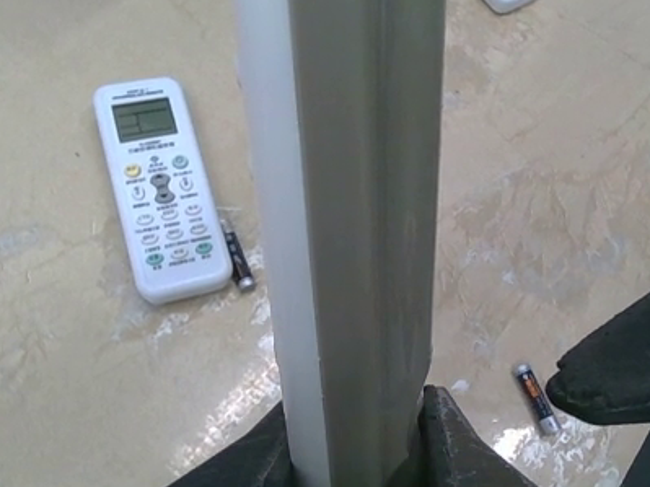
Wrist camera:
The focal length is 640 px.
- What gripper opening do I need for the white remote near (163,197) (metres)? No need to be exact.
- It's about 0.05 m across.
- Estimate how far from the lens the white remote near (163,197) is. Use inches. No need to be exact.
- Roughly 13 in.
